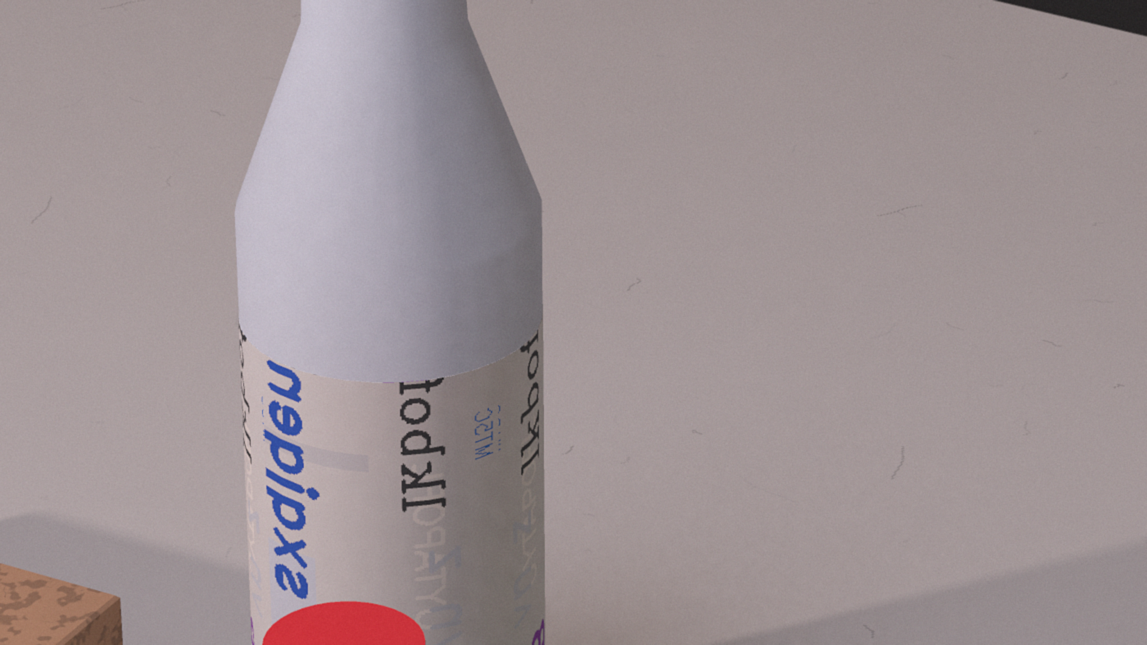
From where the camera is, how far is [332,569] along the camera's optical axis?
0.892 meters

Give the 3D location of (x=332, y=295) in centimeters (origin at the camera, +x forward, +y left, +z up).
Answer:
(86.4, 4.6, 0.5)

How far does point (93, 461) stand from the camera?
3.545 ft

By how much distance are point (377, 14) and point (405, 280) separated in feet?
0.167

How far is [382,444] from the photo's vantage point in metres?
0.877

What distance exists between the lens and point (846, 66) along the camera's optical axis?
1.284m

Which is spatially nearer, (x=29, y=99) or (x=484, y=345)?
(x=484, y=345)

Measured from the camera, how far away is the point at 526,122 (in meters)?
1.251

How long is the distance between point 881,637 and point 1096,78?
31.3 centimetres

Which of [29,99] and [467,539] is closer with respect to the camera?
[467,539]

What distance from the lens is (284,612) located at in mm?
904

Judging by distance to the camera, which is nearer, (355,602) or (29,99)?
(355,602)

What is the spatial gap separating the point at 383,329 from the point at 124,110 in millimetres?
408

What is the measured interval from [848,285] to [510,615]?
27.7cm

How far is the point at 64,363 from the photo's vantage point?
1.125 meters

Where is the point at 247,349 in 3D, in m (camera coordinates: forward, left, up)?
(0.888, 0.064, -0.005)

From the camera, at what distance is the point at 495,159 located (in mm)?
869

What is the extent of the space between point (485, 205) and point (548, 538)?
19.5 cm

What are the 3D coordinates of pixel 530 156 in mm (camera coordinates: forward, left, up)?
(1231, 12, 45)

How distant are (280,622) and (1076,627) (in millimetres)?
238

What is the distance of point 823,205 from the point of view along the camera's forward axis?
1.204 m
